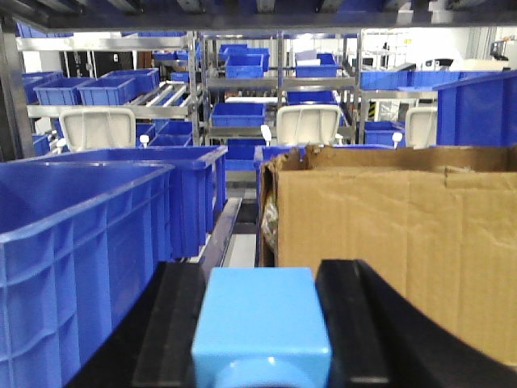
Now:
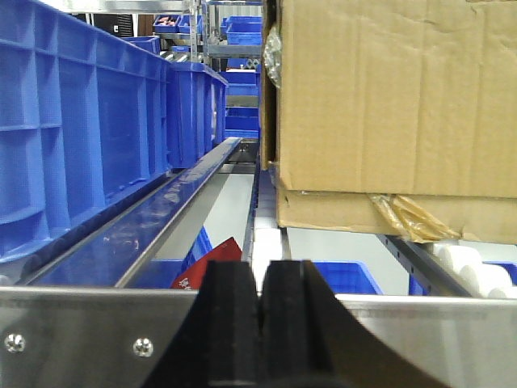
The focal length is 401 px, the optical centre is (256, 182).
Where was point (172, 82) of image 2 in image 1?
[175, 182]
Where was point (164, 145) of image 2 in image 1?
[168, 244]
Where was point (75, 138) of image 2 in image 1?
[88, 305]
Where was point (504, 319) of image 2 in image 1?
out of view
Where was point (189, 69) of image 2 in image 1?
[191, 168]
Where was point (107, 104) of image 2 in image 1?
[115, 252]
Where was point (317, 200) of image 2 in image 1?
hidden
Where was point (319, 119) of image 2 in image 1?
hidden
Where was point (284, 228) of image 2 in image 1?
hidden
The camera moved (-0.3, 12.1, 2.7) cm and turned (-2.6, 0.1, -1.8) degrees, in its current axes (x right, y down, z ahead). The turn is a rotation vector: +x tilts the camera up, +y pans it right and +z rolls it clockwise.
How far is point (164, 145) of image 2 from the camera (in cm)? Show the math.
Same point in image 1: (168, 244)
Lens distortion: small
With the camera's turn undone = (168, 244) rotated by (2.6, -0.1, 1.8) degrees = (166, 223)
Disparity in y = 223 - 145 = 78 px
Pixels from centre = 223 - 182 = 41 px
Depth = (focal length * move down - pixels from centre * move ahead) / disparity = (401 * 12.1 - 41 * 2.7) / 78 = (4852.1 - 110.7) / 78 = 4741.4 / 78 = 60.8 cm
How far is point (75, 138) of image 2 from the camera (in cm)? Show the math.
Same point in image 1: (88, 305)
Lens distortion: small
With the camera's turn undone = (88, 305) rotated by (2.6, -0.1, 1.8) degrees = (86, 280)
Disparity in y = 280 - 138 = 142 px
Pixels from centre = 280 - 182 = 98 px
Depth = (focal length * move down - pixels from centre * move ahead) / disparity = (401 * 12.1 - 98 * 2.7) / 142 = (4852.1 - 264.6) / 142 = 4587.5 / 142 = 32.3 cm
